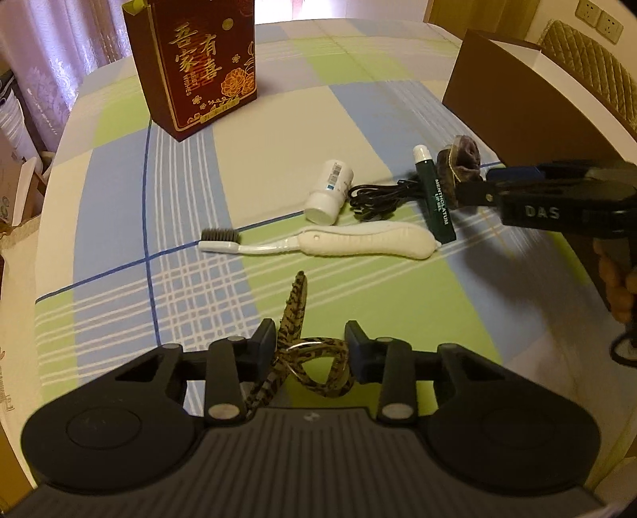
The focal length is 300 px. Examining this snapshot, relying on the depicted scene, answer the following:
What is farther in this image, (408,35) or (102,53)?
(102,53)

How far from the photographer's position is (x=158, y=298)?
190mm

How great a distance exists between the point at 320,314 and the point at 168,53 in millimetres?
237

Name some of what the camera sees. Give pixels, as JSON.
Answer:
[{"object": "leopard-print hair band", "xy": [314, 368]}]

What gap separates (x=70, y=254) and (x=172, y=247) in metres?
0.107

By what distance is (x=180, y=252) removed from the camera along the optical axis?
0.209 m

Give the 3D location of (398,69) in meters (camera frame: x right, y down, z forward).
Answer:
(0.129, -0.277, 0.370)

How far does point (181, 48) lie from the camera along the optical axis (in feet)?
0.604

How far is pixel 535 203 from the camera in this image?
5.09 inches

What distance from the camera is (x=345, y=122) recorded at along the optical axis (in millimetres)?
291

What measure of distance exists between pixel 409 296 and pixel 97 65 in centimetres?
143.2

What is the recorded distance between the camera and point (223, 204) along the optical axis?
9.11 inches

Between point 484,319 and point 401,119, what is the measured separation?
23.2 centimetres

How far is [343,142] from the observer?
0.902 ft

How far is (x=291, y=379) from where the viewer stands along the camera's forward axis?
6.60 inches

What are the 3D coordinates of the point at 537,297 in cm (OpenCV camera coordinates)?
(20.0, 3.8, 20.6)

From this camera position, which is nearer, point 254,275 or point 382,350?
point 382,350

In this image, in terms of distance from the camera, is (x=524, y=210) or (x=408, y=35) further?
(x=408, y=35)
